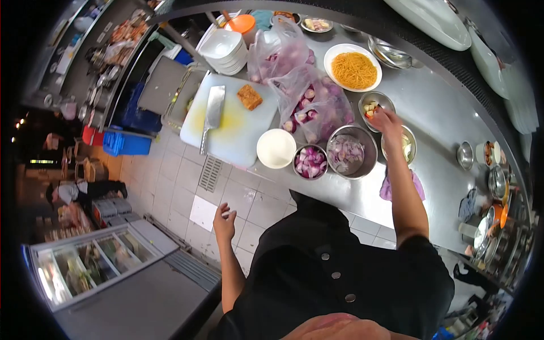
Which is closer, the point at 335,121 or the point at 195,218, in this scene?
the point at 335,121

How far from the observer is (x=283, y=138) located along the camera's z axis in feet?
2.134

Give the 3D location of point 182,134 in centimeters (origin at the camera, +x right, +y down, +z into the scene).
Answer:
(-44.6, -17.6, 70.7)

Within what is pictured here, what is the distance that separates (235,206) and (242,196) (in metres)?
0.139

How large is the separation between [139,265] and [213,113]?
4.945 ft

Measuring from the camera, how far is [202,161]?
5.665 ft

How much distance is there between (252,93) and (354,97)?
16.06 inches

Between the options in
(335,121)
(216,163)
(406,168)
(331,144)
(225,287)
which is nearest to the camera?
(406,168)

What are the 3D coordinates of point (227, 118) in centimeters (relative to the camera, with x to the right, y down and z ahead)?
(-21.1, -22.2, 67.7)

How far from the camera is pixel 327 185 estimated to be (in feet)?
2.170

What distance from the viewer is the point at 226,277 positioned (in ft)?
1.463

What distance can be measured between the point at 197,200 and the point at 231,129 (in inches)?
52.29

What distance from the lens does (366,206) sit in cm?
77.7

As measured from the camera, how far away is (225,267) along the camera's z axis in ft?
1.508

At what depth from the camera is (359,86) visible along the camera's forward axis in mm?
590

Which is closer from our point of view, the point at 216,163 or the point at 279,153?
the point at 279,153

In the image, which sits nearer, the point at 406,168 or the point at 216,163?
the point at 406,168

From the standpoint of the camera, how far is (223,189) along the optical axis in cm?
167.0

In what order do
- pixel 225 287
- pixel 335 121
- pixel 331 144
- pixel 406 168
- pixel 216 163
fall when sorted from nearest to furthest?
1. pixel 406 168
2. pixel 225 287
3. pixel 335 121
4. pixel 331 144
5. pixel 216 163

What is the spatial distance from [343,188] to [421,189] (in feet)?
1.306

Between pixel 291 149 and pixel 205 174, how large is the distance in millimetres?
1342

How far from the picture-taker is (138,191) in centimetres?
187.3

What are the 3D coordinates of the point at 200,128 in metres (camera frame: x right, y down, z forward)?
(-0.335, -0.187, 0.674)
